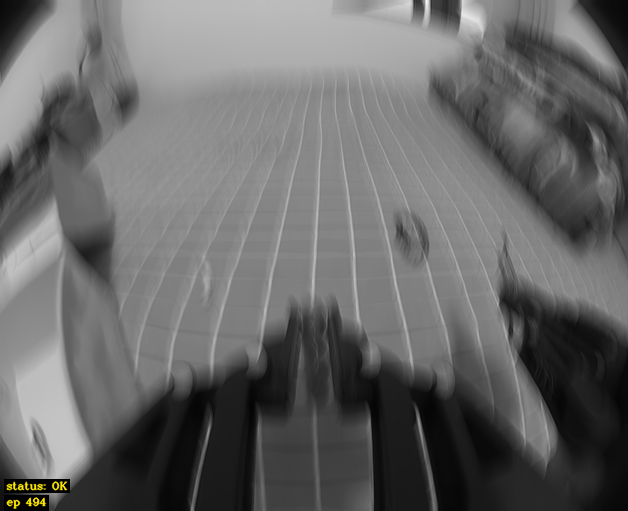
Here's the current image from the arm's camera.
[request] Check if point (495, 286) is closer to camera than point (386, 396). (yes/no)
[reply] no
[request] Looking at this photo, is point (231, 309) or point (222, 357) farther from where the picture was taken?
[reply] Point (231, 309), I'd say.
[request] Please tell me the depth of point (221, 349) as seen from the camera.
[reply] About 0.218 m from the camera.
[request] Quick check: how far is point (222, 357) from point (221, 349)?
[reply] About 0.008 m apart.
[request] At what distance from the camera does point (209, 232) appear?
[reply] 0.326 m or so.
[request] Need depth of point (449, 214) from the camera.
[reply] I'd estimate 0.372 m.
